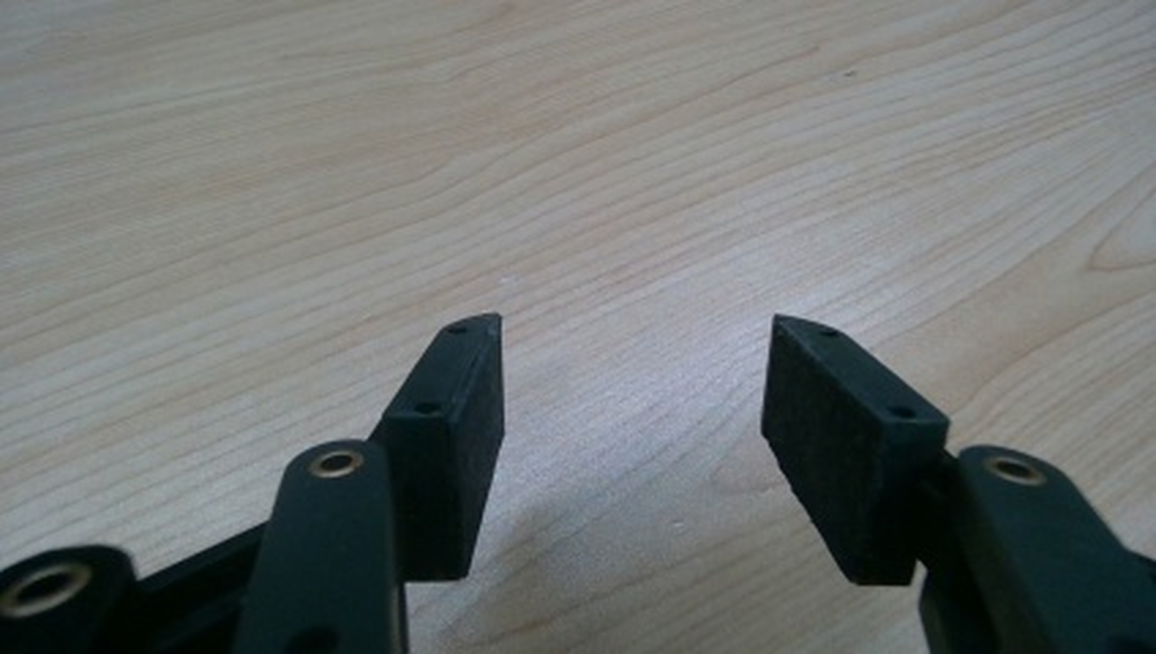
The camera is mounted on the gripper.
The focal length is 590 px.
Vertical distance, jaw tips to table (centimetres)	3
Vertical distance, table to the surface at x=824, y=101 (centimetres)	0
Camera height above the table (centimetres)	12
